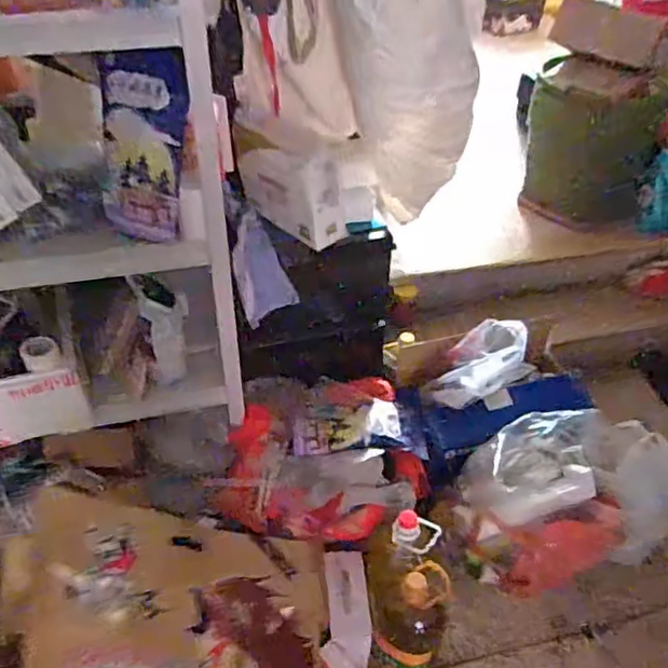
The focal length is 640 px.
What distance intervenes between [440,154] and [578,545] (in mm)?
1034

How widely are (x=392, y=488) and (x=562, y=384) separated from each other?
24.31 inches

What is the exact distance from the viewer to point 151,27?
1177 millimetres

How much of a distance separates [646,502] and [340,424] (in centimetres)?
84.3

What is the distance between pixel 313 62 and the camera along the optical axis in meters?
1.649

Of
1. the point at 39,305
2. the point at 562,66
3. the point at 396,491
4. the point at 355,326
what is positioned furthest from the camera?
the point at 562,66

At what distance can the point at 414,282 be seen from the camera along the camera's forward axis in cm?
223.4

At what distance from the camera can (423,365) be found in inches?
72.74

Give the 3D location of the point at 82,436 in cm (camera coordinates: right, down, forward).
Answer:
(-61.6, 26.3, 155.9)

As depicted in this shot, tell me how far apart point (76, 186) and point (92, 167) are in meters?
0.054

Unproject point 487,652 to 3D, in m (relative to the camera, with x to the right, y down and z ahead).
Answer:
(0.395, 0.815, 1.509)

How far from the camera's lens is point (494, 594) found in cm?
154.0

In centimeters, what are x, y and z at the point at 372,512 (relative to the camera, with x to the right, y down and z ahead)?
(9.5, 43.9, 150.5)

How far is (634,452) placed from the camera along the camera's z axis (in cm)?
167.2

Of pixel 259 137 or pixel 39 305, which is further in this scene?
pixel 259 137

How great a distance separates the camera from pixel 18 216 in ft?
4.390

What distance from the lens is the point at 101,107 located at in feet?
4.265

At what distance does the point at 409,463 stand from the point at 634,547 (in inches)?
24.57

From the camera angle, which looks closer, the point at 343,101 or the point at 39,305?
the point at 39,305

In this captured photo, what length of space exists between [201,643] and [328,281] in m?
1.472

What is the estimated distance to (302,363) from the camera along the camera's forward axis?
1.785m

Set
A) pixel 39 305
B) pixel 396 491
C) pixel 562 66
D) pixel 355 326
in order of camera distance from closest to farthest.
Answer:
pixel 39 305 < pixel 396 491 < pixel 355 326 < pixel 562 66

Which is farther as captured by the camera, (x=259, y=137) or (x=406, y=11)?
(x=259, y=137)
